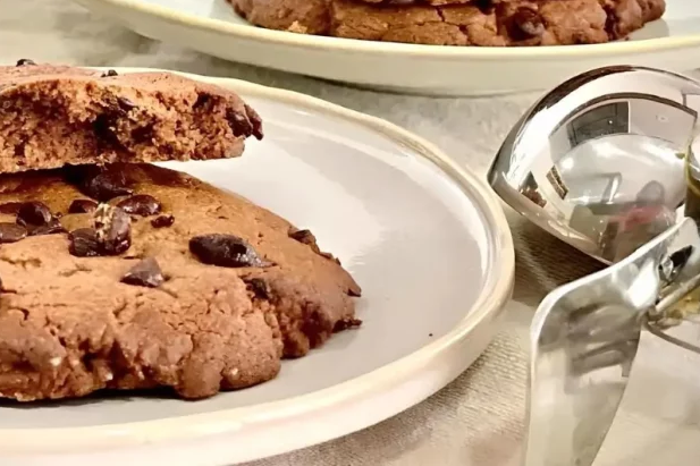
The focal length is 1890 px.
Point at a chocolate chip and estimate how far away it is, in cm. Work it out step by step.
Pixel: (225, 251)
Edge pixels: (190, 243), (266, 262)
Size in pixels = √((266 - 190)² + (262 - 243)²) = 78 px
Physical size ≈ 1.2 cm
Distance from the camera = focal length × physical size / size in pixels = 1890 × 1.2 / 78 = 29.1 cm
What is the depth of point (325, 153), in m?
0.349
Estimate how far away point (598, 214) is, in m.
0.320
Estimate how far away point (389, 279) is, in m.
0.307
